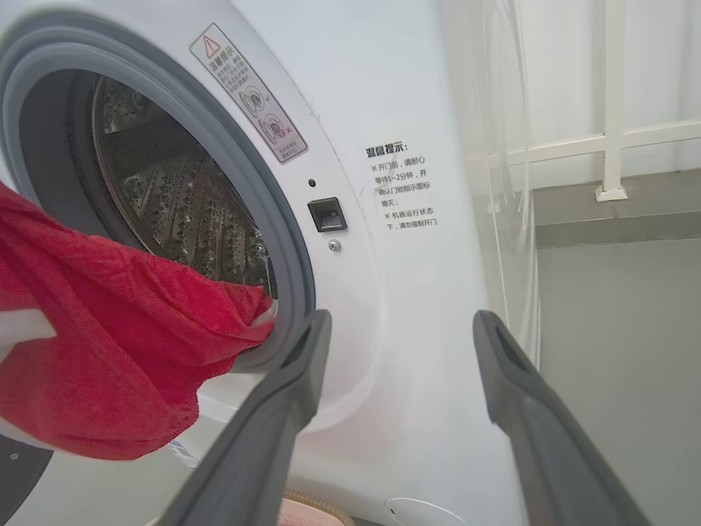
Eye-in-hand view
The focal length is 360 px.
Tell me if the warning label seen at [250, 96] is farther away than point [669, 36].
nope

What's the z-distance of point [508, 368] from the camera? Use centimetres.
That's 7.3 centimetres.

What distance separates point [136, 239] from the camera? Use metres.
Close to 0.486 metres.

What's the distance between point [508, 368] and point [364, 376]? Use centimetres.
~23.4 centimetres

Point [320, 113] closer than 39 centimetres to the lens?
yep

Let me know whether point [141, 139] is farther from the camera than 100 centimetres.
nope

